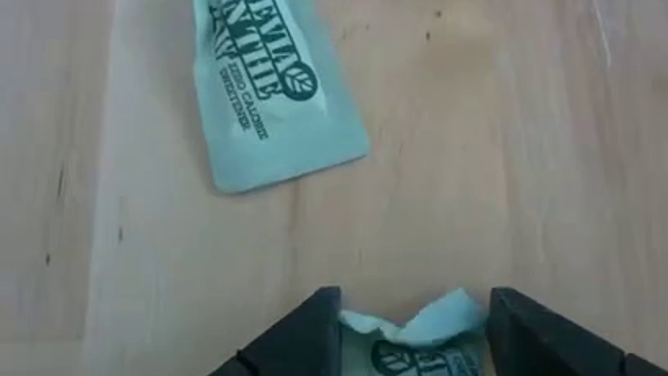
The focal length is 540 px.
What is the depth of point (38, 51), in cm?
11.9
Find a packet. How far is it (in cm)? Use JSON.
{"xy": [284, 128], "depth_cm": 11.3}
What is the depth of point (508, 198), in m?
0.11
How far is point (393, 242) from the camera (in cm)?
10.9
